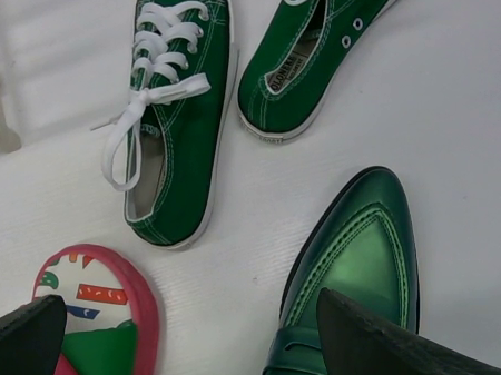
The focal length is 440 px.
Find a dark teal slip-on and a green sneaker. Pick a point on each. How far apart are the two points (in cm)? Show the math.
Dark teal slip-on: pixel (356, 254), depth ≈ 29.7 cm
Green sneaker: pixel (325, 13), depth ≈ 30.7 cm
Offset in the image plane ≈ 17.0 cm
Depth offset = 30.7 - 29.7 = 1.0 cm
Distance = √(offset in the image plane² + depth offset²) = √(17.0² + 1.0²) = 17.0 cm
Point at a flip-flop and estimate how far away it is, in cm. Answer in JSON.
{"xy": [109, 348], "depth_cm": 31.3}
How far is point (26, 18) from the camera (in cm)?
42.7
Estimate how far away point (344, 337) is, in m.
0.12
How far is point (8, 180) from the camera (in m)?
0.40
